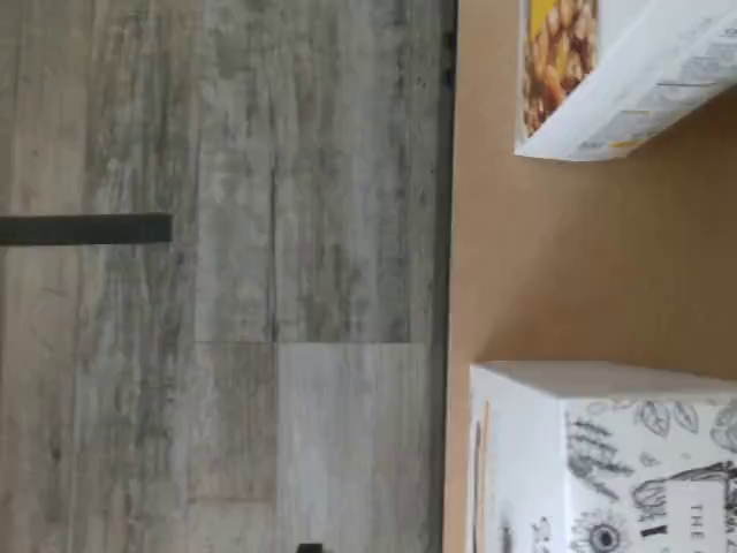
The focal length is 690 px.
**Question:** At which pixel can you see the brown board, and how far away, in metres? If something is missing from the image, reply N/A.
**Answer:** 576,277, 0.366 meters

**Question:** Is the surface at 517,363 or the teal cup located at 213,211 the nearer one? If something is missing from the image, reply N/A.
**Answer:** N/A

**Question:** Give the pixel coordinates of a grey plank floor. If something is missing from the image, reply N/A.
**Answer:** 230,288

